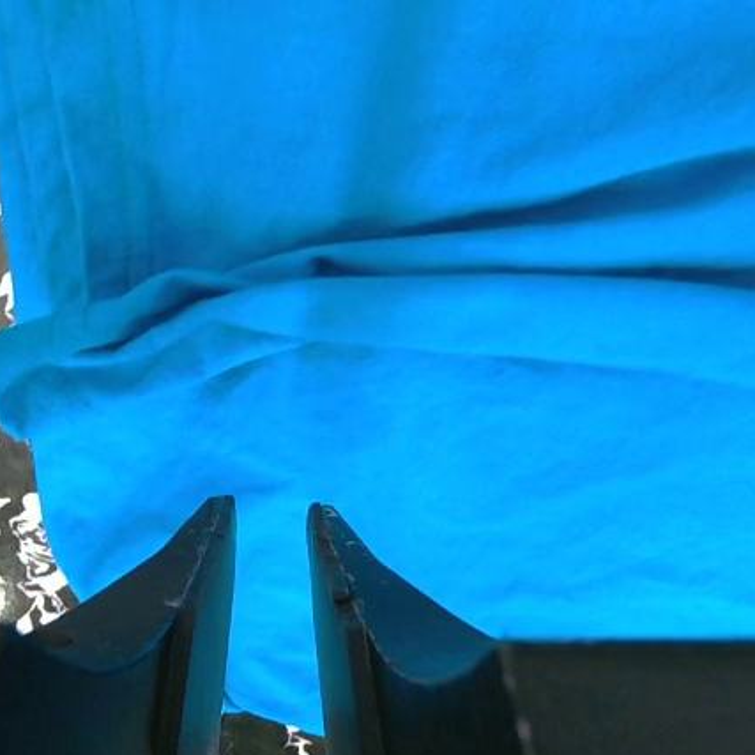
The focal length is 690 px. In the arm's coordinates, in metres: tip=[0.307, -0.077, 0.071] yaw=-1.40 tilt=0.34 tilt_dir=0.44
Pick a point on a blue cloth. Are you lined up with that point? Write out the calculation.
Blue cloth: at (476, 274)
Going straight down, the gripper lands at: (292, 397)
Error right in the image: about 0.044 m
Error up in the image: about 0.042 m
Image right, in the arm's axes = (cos(yaw), sin(yaw)) = (cos(-1.40), sin(-1.40)) = (0.170, -0.985)
Image up, in the arm's axes = (-sin(yaw), cos(yaw)) = (0.985, 0.170)
Move = error right * image right + error up * image up = 0.044 * (0.170, -0.985) + 0.042 * (0.985, 0.170) = (0.049, -0.036) m
Goal = tip + move = (0.307, -0.077) + (0.049, -0.036) = (0.356, -0.113) m
Length of the move = sqrt(0.049^2 + (-0.036)^2) = 0.061 m
Lined up (within 0.02 m)? 0.061 >= 0.02, so no
